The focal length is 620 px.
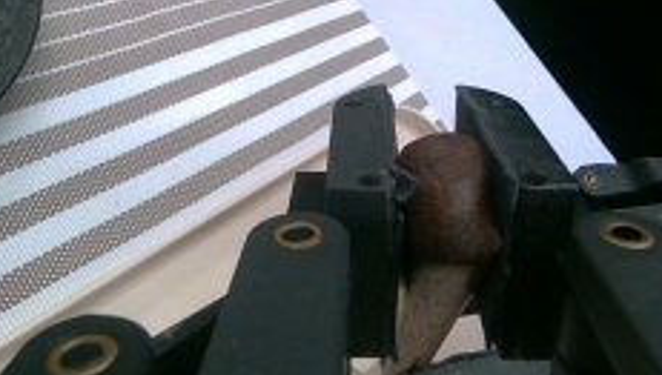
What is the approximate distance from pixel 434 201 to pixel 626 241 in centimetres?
2.6

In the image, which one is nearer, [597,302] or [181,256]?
[597,302]

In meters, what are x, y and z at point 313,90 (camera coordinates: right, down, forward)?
(-0.010, -0.056, 0.356)

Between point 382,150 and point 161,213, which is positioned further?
point 161,213

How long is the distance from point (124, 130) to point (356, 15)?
0.19m

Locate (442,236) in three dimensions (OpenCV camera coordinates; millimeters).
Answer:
(16, 7, 87)

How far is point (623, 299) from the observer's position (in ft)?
0.20

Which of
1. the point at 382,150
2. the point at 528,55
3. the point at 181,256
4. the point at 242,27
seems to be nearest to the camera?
the point at 382,150

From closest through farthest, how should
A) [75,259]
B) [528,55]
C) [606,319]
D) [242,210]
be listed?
1. [606,319]
2. [75,259]
3. [242,210]
4. [528,55]

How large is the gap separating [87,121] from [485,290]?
0.22m

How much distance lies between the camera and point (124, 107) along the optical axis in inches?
11.05

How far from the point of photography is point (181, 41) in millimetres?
315

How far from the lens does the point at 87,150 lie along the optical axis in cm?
26.3

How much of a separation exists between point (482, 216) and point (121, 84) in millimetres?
235

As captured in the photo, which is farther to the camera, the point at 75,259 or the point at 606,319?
the point at 75,259

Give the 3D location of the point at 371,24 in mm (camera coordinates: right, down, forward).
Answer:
(27, -111, 412)

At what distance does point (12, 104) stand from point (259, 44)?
13.6 centimetres

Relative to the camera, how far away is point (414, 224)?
89 millimetres

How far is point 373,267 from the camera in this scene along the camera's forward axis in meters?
0.08

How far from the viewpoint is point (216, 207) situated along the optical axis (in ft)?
0.94

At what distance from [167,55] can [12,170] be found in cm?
9.5

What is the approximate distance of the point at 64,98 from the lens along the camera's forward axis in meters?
0.27

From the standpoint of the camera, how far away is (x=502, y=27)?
51.5 cm
